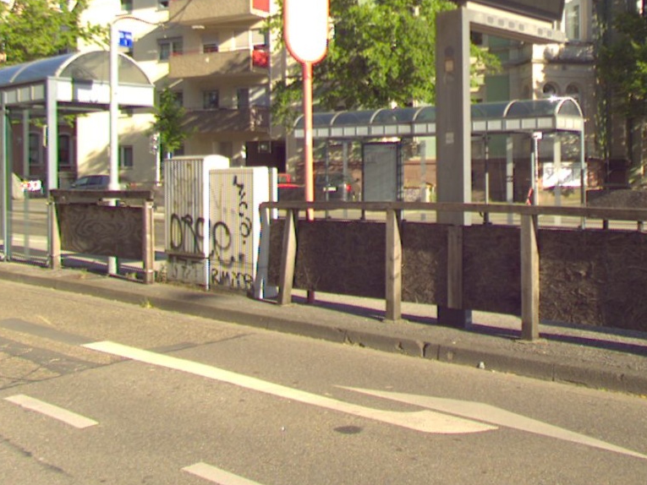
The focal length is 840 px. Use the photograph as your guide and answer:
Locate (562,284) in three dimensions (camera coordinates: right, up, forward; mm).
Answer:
(1808, -305, 6282)

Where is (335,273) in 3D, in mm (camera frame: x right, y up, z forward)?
(129, -277, 8015)

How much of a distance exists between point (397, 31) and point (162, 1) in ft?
63.1

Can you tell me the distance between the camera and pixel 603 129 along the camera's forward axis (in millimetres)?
38883

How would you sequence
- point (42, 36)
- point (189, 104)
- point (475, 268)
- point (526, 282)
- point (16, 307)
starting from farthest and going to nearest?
1. point (42, 36)
2. point (189, 104)
3. point (16, 307)
4. point (475, 268)
5. point (526, 282)

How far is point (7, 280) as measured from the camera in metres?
11.6

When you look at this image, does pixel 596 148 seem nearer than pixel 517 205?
No

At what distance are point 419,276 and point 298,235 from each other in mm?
1622

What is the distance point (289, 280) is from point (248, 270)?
2.37ft

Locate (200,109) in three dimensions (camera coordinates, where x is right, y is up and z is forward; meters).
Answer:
(-6.26, 6.71, 43.85)

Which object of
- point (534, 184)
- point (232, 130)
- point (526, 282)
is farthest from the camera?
point (232, 130)

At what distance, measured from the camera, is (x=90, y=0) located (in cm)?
4684

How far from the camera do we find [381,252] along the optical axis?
7619 millimetres

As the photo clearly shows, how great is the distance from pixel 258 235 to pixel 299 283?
768mm

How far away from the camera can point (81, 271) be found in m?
11.8

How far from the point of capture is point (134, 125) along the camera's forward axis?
46.2 metres

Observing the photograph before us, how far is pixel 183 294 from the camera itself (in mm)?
9396

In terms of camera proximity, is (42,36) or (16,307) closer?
(16,307)

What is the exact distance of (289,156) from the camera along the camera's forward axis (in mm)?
40869

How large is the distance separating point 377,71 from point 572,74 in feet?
27.5

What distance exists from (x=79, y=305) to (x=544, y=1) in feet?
19.3

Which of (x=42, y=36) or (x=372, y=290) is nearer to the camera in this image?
(x=372, y=290)

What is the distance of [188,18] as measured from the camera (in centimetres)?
4182
